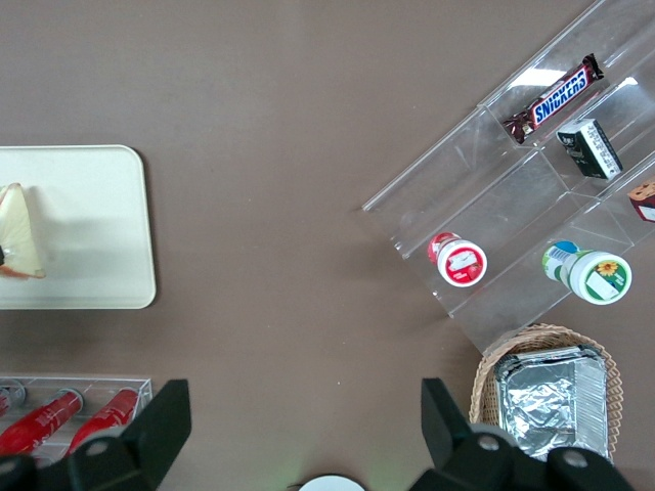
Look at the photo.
In this image, the spot at pixel x=259, y=187 is behind the spot at pixel x=445, y=262 by roughly 7.3 inches.
Taking depth into account, the tray @ x=92, y=224 and the spot at pixel x=445, y=262 are 21.0 inches apart.
In camera coordinates, the tray @ x=92, y=224 has a depth of 24.9 inches.
The distance separating the spot at pixel x=151, y=141 and the spot at pixel x=543, y=261 is roughly 21.8 inches.
For the spot at pixel x=543, y=261 versus the spot at pixel x=151, y=141, closer to the camera is the spot at pixel x=543, y=261.
Out of the spot at pixel x=245, y=326 and the spot at pixel x=457, y=69, the one further from the camera is the spot at pixel x=245, y=326.
